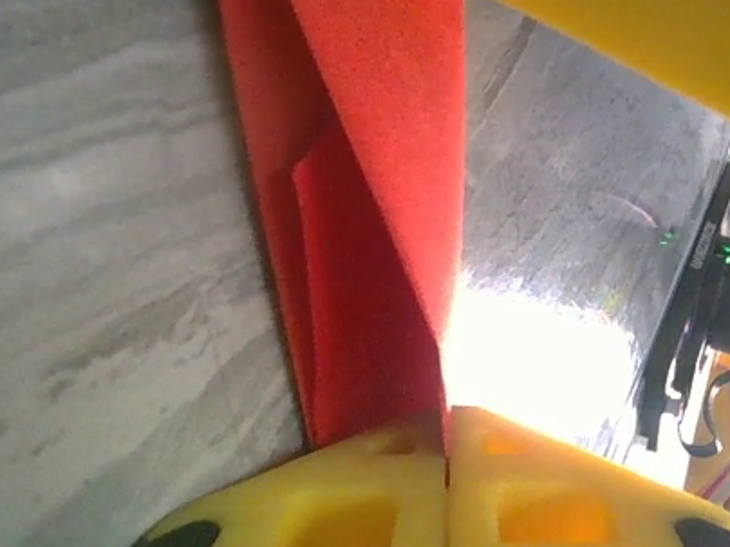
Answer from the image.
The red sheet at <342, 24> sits 58 millimetres from the gripper's fingertips.
